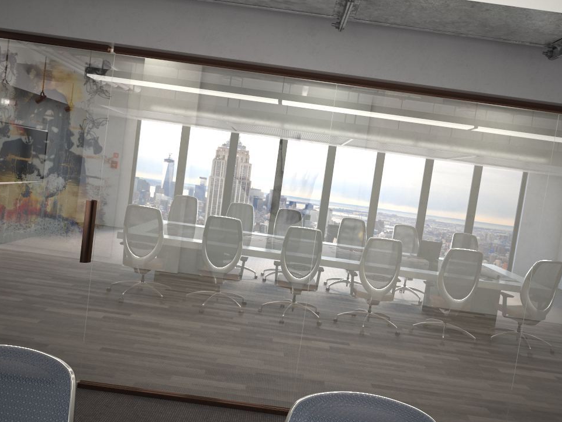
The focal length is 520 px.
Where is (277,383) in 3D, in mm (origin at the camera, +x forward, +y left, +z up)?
(3744, 25, -1248)

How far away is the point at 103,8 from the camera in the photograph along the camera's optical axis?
136 inches

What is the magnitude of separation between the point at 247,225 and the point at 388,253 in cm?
102

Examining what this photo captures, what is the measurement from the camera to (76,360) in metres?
3.75

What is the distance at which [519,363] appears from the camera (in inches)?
146

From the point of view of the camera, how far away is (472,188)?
3.63 meters

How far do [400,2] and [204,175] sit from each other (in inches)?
67.6

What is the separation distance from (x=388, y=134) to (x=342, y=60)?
1.96ft

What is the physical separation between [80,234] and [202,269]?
0.90 metres

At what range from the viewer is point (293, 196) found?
365 centimetres

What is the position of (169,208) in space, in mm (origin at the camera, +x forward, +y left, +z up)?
(3672, 790, 16)

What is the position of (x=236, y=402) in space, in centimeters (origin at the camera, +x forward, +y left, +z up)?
(376, 32, -139)

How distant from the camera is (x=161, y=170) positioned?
3.65m

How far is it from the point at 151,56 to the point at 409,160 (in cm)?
192

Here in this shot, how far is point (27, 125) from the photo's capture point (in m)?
3.65

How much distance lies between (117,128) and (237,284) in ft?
4.54

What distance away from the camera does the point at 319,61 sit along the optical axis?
3.47m

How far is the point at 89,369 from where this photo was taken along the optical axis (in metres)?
3.76

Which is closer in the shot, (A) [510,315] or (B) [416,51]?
(B) [416,51]

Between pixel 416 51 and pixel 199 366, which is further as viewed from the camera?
pixel 199 366
